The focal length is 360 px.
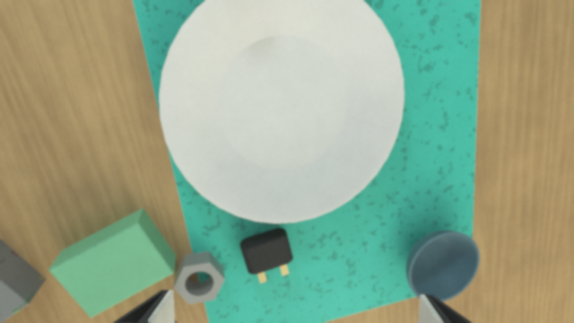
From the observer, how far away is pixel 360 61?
1.014ft

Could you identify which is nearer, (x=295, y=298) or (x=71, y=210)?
(x=71, y=210)

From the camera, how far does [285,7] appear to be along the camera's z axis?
0.925 ft

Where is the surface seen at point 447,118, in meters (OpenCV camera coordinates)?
(0.157, -0.042, 0.356)

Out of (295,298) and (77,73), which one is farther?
(295,298)

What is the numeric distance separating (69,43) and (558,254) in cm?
55.7

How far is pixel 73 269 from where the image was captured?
0.928 feet

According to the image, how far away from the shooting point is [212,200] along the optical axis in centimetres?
29.9

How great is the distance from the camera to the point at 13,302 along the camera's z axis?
276mm

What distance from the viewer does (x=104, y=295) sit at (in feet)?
0.965

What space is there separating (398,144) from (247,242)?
0.170 meters

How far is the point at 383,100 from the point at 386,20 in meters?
0.070

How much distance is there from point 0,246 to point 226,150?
0.633ft

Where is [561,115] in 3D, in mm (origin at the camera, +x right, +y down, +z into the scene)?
(291, -49, 386)

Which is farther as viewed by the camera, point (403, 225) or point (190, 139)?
point (403, 225)

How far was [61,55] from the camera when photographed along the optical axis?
26.9 centimetres

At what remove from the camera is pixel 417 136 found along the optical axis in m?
0.354
